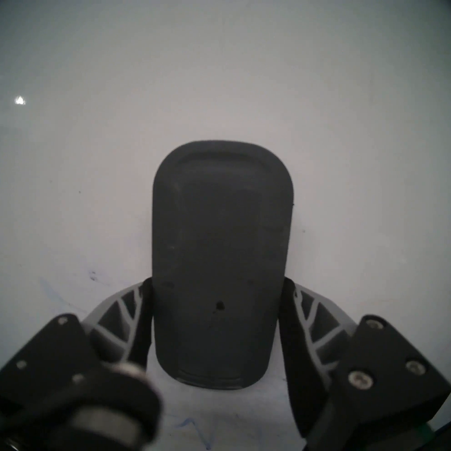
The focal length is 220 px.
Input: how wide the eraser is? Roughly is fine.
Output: Approx. 6 cm
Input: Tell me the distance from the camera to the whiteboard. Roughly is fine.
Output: Approx. 10 cm
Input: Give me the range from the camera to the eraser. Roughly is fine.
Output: Approx. 9 cm
